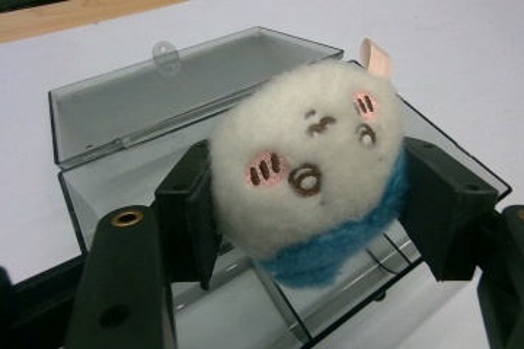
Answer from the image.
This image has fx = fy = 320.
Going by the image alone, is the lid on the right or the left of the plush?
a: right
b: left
b: left
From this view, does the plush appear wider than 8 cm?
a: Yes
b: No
b: No
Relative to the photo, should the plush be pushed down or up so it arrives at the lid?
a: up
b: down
a: up
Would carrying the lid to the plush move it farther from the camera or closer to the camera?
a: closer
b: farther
a: closer
